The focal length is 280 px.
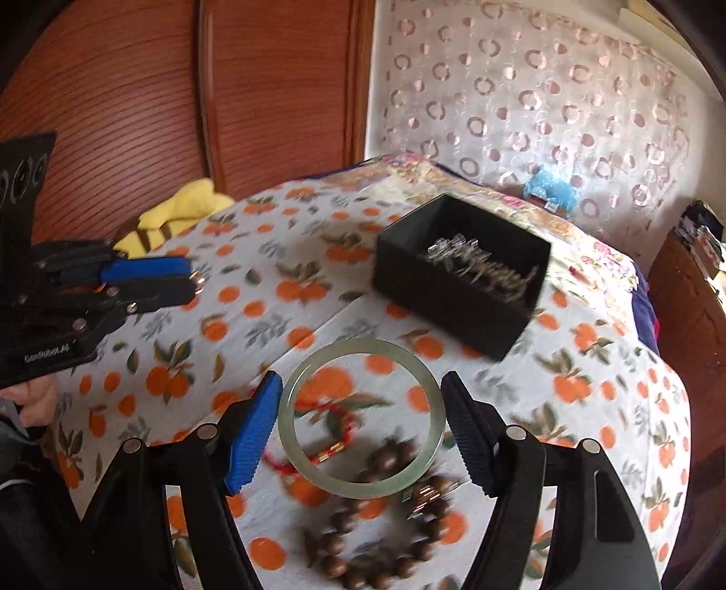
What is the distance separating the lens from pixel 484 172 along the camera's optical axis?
67.77 inches

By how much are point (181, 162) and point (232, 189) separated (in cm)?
21.9

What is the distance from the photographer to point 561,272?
0.772 m

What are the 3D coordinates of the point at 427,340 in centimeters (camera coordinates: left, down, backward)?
(-5.0, 2.6, -21.0)

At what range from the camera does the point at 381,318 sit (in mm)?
224

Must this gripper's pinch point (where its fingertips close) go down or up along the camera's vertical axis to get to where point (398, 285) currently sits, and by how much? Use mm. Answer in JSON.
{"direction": "up", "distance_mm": 53}

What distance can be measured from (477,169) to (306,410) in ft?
6.835

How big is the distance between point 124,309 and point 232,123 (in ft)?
2.864

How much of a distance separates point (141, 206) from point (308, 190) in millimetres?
618

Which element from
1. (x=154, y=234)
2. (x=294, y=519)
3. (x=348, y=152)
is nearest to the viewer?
(x=294, y=519)

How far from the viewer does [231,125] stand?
68.2cm

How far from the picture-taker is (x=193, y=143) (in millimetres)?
636

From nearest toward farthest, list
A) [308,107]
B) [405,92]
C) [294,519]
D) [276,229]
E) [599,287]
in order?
[294,519] < [276,229] < [599,287] < [308,107] < [405,92]

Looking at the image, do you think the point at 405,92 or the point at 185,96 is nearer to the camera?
the point at 185,96

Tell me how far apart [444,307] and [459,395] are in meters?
0.113

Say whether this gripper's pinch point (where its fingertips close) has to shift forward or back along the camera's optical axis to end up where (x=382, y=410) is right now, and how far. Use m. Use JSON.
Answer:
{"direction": "forward", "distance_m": 0.041}

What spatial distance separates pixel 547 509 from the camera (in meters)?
0.114

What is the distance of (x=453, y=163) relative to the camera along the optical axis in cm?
182.1

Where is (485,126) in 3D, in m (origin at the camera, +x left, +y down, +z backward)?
(-0.848, -1.234, -1.499)

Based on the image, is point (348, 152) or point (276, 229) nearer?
point (276, 229)

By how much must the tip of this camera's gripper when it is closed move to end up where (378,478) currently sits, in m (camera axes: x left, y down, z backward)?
(-0.008, 0.057, -0.002)

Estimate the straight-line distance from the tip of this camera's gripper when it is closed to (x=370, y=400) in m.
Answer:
0.052

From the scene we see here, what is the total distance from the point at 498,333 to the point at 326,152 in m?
1.200

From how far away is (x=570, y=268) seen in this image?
78.0 cm

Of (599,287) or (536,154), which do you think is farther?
(536,154)

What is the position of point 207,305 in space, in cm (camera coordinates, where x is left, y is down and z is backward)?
(13.9, 0.0, -22.5)

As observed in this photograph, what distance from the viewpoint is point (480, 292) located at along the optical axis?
0.172 meters
